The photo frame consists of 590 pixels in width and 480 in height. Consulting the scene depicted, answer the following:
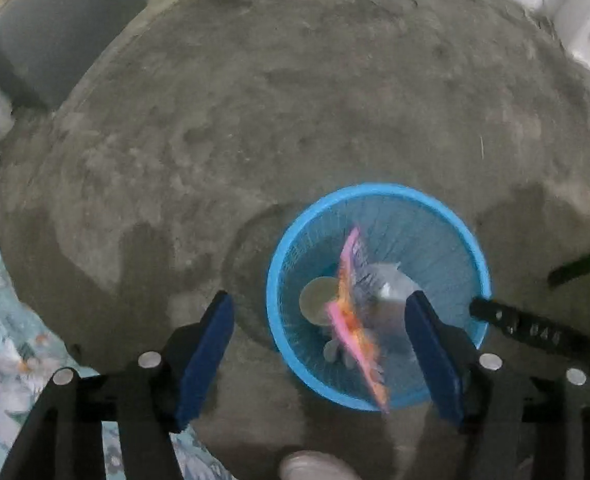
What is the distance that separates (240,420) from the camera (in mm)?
464

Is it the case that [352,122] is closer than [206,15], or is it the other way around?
[352,122]

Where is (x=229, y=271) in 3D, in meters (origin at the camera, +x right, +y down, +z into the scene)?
(-0.113, 0.054, 0.536)

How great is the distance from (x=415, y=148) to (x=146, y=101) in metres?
0.632

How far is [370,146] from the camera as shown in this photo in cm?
59.6

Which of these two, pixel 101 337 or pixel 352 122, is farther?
pixel 352 122

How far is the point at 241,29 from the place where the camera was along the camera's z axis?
730mm

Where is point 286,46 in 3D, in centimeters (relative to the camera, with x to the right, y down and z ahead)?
(-2.9, -48.5, 69.6)

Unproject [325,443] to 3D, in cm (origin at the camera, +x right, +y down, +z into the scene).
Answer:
(4.6, 34.0, 45.1)

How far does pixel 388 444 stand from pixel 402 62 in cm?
82.9

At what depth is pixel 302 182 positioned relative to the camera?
0.579m

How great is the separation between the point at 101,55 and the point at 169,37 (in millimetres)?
257

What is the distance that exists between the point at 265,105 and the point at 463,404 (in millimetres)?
668

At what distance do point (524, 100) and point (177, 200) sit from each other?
89.1 centimetres

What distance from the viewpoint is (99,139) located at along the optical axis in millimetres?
643

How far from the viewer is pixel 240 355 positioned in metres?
0.497

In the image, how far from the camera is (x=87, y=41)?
0.677 m

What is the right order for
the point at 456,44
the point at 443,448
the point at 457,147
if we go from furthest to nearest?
1. the point at 456,44
2. the point at 457,147
3. the point at 443,448

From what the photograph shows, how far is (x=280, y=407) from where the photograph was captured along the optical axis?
1.550 feet

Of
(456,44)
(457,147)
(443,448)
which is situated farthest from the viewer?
(456,44)

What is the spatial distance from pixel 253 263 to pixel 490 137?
582 millimetres

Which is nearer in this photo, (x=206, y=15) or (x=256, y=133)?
(x=256, y=133)

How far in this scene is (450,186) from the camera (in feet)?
1.851
